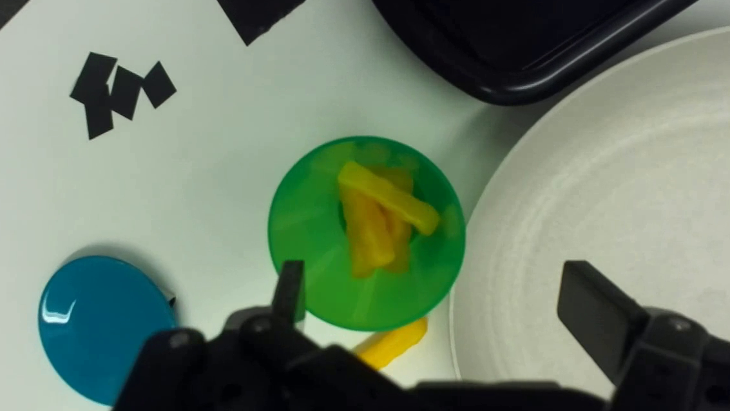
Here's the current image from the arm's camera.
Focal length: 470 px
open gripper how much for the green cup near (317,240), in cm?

8.6 centimetres, roughly.

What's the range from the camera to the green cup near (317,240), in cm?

It's about 22.4 centimetres away.

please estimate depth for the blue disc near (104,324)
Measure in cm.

The camera is 29.6 centimetres from the blue disc near (104,324).

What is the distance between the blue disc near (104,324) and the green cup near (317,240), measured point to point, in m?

approx 0.164 metres

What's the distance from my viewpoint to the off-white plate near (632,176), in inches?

Its depth is about 9.0 inches.

